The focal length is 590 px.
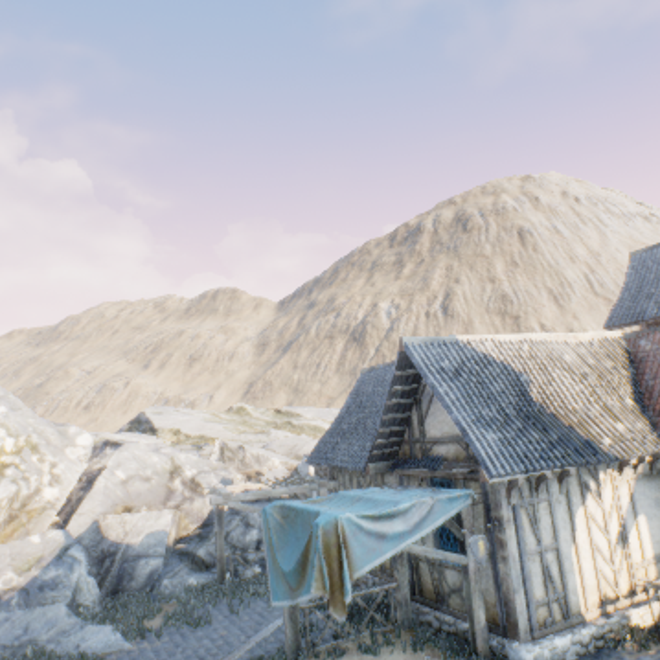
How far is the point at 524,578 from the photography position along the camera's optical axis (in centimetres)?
1168

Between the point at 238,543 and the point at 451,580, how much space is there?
10.4m

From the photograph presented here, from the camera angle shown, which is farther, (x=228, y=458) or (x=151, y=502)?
(x=228, y=458)

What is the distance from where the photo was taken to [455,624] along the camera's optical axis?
12939 millimetres

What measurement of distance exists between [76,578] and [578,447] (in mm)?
14242

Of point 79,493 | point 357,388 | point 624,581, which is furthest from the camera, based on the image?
point 79,493

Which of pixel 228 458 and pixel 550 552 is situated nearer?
pixel 550 552

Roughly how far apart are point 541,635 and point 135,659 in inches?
353

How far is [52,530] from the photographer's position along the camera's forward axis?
19.5 m

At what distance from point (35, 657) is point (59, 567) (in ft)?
13.1

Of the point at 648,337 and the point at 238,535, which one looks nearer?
the point at 648,337

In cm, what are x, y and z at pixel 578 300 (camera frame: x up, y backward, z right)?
(413, -7751, 3375)

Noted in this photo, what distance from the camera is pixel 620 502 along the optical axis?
43.0 feet

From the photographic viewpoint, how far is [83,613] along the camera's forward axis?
16.9 meters

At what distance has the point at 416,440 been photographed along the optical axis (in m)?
14.9

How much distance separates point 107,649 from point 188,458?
11.4 metres

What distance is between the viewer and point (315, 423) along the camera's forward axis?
37.0 metres

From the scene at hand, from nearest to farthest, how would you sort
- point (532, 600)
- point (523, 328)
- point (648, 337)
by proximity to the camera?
point (532, 600)
point (648, 337)
point (523, 328)

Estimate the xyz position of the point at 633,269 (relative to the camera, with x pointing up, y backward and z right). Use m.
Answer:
(2.37, -21.88, 11.77)

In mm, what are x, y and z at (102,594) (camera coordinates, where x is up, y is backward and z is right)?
(-8192, -20129, -7075)

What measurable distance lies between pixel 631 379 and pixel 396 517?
27.1ft

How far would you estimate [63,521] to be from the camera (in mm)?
21476

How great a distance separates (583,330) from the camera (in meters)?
71.7
